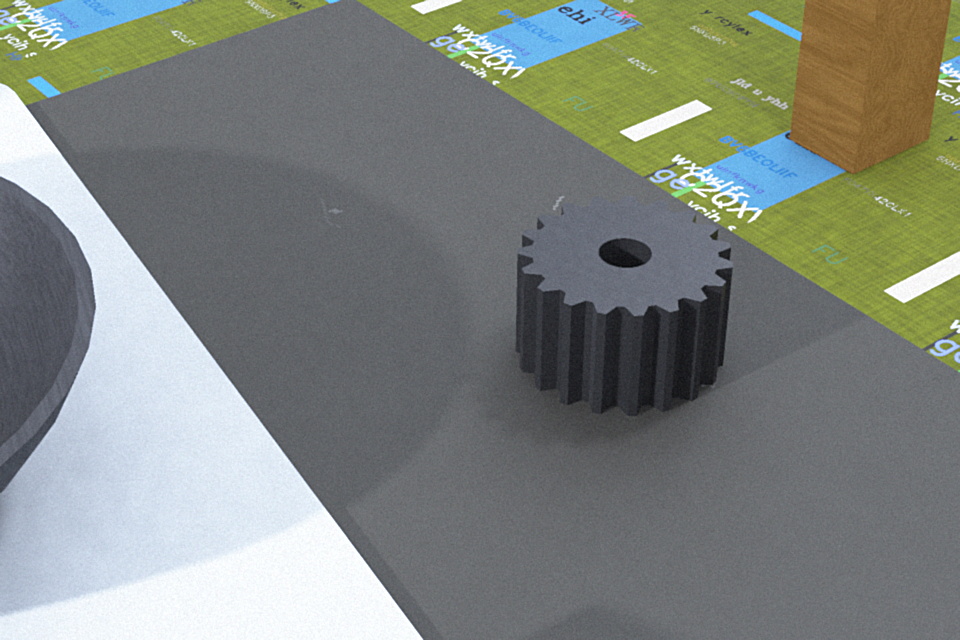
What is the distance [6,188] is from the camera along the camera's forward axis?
1.195 feet

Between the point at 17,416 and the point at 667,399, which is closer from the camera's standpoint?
the point at 17,416

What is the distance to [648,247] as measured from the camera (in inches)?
14.67

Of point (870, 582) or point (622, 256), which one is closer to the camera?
point (870, 582)

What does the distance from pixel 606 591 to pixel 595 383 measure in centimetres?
5.0

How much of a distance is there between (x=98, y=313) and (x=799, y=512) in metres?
0.148

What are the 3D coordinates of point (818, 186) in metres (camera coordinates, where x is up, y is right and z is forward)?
(0.137, 0.347, 1.957)

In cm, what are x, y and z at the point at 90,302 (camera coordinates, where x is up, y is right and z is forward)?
(0.3, -6.8, 33.4)

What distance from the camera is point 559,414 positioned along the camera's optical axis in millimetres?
368

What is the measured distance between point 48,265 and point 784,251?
1.554 metres

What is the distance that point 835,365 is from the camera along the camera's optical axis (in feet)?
1.250

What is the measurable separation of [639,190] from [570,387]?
0.081 m

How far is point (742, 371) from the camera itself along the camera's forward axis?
0.379 m

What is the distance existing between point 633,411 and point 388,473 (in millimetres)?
50

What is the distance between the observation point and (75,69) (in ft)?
7.062

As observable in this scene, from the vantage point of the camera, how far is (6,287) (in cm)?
36.2

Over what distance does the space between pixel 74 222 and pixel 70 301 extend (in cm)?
8.3

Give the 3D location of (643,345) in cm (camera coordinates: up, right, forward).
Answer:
(-0.5, 3.1, 36.0)

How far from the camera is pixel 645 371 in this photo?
1.199 ft

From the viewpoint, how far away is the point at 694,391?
1.215 ft
